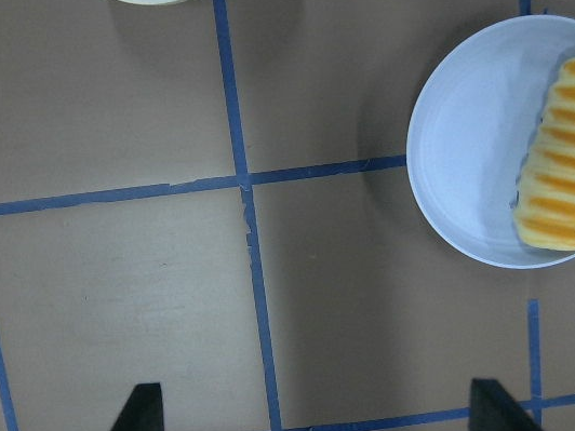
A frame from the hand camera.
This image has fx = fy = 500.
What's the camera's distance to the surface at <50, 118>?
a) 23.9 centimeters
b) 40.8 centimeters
b
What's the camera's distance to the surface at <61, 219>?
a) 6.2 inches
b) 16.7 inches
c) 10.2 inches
b
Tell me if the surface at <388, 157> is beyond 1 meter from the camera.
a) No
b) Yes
a
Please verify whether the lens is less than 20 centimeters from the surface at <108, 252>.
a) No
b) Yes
a
